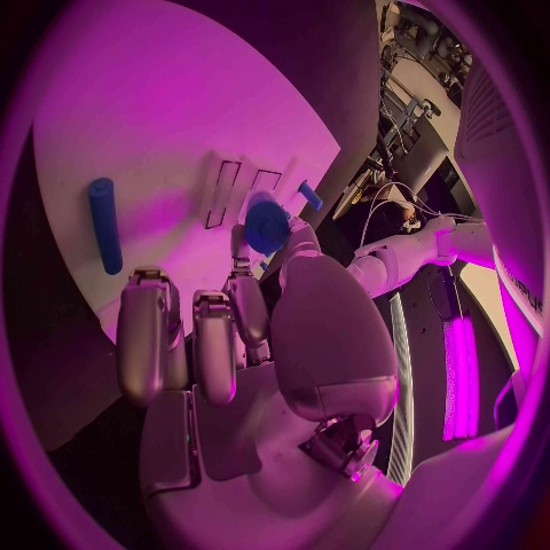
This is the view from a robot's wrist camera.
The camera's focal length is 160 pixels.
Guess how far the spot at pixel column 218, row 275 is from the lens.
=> around 242 mm
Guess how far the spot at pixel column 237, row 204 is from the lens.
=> around 136 mm
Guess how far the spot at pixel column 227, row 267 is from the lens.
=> around 249 mm
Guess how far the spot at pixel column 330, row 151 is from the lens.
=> around 239 mm
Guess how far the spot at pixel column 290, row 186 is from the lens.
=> around 208 mm
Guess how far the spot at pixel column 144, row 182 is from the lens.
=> around 69 mm
